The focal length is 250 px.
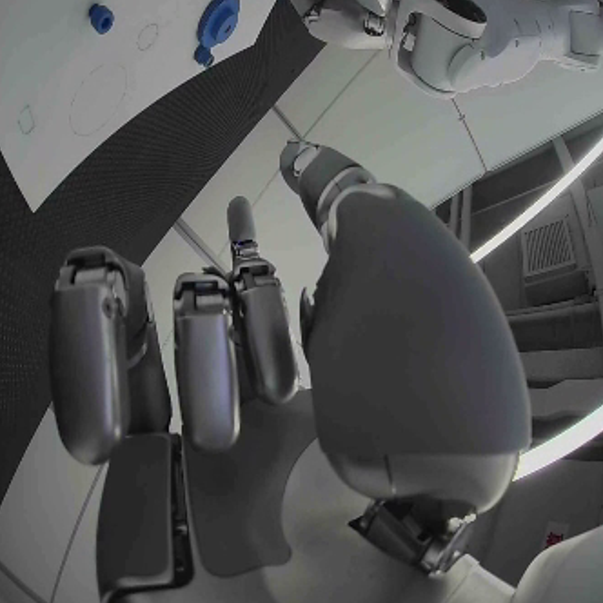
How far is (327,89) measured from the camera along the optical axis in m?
1.246

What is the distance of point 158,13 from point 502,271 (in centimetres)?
294.4

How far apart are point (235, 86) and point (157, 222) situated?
393 millimetres

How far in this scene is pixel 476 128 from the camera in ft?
3.545

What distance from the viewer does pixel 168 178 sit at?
0.484 meters

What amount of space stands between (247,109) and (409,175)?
1.111m

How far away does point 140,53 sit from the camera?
5.80 inches

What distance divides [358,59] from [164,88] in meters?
1.374

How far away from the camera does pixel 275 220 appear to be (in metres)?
1.388

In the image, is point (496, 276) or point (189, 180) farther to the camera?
point (496, 276)

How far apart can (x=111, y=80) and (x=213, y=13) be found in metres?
0.125

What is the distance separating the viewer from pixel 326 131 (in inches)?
54.27

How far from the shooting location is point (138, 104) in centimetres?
20.1

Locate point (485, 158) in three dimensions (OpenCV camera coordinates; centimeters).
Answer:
(117.0, -67.5, 115.8)

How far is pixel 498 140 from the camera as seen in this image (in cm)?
106.7

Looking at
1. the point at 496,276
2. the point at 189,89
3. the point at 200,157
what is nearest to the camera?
the point at 189,89

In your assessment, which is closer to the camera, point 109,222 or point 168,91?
point 168,91

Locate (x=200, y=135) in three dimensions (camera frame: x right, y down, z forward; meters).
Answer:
(-0.240, -0.303, 0.487)

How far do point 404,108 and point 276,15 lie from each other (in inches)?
46.64

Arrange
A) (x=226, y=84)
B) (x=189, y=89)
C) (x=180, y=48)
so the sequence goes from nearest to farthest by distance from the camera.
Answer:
(x=180, y=48)
(x=189, y=89)
(x=226, y=84)

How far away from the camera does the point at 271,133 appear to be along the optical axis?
125.1 centimetres

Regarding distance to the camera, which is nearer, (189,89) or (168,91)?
(168,91)

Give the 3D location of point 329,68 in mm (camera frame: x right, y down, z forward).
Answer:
(166, -1108, 1173)
